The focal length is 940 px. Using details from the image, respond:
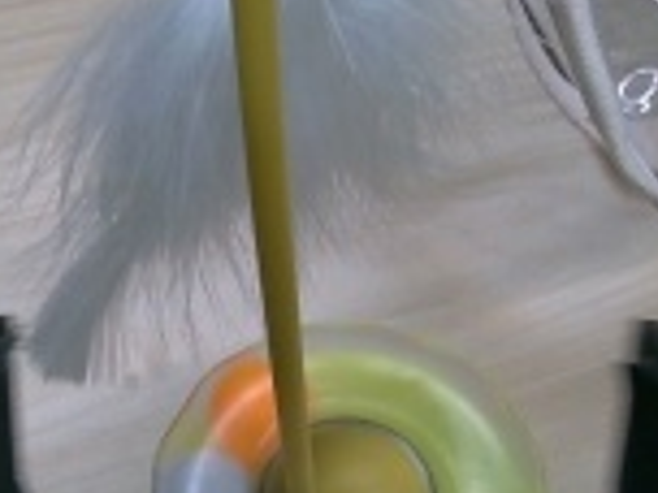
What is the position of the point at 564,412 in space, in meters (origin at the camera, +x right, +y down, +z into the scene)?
(0.065, 0.047, 0.268)

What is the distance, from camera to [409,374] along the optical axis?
8.13 inches

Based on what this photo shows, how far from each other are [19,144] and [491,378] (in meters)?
0.162

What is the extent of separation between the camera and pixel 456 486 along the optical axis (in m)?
0.196

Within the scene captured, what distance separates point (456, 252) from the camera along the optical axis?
28.8 cm

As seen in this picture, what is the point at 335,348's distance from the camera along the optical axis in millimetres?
210

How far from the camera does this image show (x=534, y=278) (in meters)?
0.286

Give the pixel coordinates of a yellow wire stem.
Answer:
[266, 183]

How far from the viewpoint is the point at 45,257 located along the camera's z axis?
27.8cm

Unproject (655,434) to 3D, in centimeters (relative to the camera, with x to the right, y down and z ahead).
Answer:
(3.2, 1.9, 9.6)

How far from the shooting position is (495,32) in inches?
12.80

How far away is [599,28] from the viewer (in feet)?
1.056
